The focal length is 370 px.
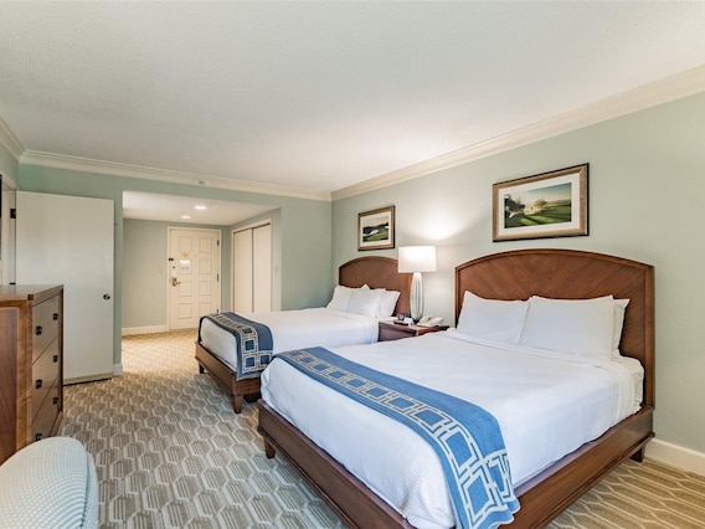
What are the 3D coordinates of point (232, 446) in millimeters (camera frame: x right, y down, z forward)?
(-893, 1358, 2755)

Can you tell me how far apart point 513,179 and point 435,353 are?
6.08 ft

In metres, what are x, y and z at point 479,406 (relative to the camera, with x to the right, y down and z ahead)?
(0.58, 0.65, 1.65)

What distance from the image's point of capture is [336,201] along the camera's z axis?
19.8 feet

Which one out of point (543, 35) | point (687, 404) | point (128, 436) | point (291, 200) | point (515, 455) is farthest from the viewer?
point (291, 200)

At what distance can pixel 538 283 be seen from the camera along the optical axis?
3.14 meters

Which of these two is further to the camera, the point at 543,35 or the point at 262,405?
the point at 262,405

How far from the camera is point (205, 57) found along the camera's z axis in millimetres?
2175

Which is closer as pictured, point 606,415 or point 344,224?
point 606,415

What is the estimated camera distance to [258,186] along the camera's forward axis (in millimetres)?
5460

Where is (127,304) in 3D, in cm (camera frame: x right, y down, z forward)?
(-434, 78, 715)

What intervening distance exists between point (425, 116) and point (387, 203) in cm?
201

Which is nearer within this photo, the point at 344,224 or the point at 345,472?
the point at 345,472

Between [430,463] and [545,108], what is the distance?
8.92 ft

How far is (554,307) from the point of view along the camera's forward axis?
2.81m

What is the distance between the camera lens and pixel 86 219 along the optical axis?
4.20 m

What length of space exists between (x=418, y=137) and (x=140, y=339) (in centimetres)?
609

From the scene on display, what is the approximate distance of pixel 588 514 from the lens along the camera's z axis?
77.0 inches

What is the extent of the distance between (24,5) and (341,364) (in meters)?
2.47

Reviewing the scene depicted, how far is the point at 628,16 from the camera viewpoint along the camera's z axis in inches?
70.4

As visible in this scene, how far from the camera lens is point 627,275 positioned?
8.56 feet

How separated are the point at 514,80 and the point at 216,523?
316 cm

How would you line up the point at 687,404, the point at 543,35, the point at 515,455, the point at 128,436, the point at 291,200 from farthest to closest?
the point at 291,200
the point at 128,436
the point at 687,404
the point at 543,35
the point at 515,455
